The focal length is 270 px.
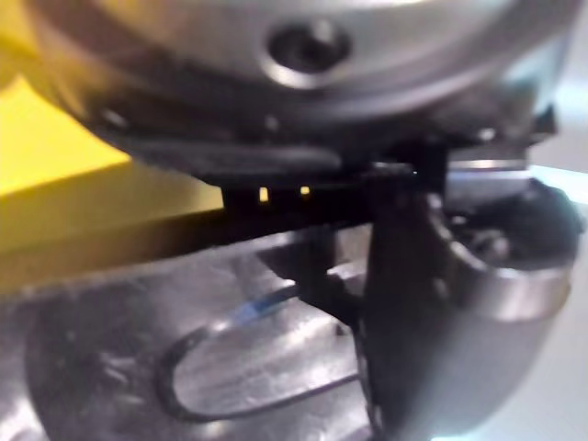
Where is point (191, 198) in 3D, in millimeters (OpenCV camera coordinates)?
(-54, -17, 128)

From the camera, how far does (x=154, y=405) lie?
4.11 inches

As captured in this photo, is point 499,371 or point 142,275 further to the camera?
point 142,275

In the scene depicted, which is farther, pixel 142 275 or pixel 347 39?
pixel 142 275

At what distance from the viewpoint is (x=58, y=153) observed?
0.117 metres

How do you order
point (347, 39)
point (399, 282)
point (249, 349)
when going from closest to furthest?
point (347, 39)
point (399, 282)
point (249, 349)

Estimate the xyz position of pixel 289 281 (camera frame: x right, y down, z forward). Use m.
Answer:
(-0.007, 0.019, 0.114)

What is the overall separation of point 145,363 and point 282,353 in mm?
52

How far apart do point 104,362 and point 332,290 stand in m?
0.086

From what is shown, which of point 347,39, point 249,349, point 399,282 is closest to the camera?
point 347,39

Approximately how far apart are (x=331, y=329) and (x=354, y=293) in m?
0.023

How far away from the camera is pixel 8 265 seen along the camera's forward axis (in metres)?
0.085

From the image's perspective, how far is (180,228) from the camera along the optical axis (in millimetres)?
94

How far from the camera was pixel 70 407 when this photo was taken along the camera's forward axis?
91 mm

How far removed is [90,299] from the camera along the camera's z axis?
8.9cm

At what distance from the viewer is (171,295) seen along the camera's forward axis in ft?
0.331

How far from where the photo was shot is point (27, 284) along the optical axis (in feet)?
0.267

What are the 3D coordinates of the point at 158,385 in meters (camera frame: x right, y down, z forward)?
(-0.056, 0.057, 0.104)

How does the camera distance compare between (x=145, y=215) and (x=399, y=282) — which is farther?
(x=145, y=215)

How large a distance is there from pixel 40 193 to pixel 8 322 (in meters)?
0.063

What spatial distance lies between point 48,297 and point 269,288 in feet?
0.233

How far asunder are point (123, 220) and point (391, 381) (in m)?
0.127

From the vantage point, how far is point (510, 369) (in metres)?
0.061
